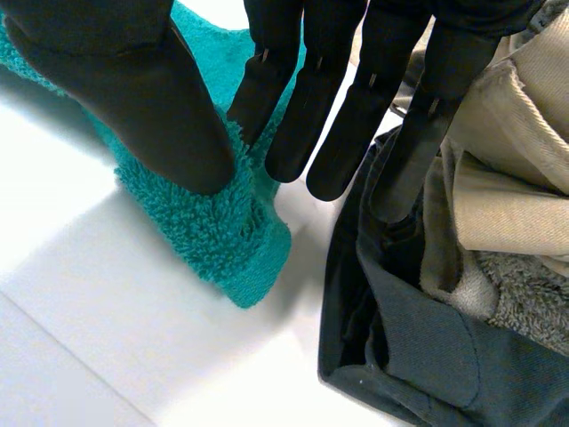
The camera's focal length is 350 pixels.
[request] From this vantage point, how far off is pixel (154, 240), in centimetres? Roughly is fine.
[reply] 30 cm
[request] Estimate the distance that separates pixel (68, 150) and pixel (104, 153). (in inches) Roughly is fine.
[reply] 1 in
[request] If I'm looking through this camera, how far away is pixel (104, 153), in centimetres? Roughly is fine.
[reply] 31 cm
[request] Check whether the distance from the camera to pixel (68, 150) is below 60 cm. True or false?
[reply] True
